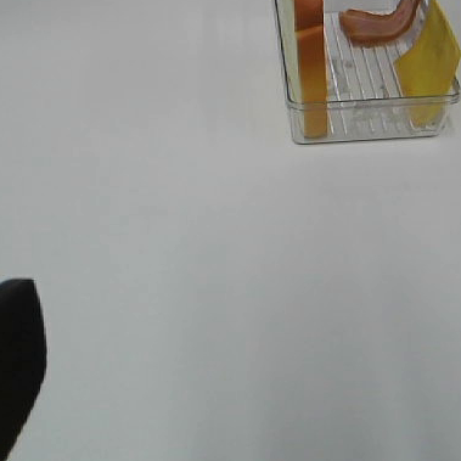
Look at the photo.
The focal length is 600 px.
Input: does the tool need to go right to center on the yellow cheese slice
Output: yep
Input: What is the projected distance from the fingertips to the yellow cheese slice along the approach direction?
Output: 39.1 centimetres more.
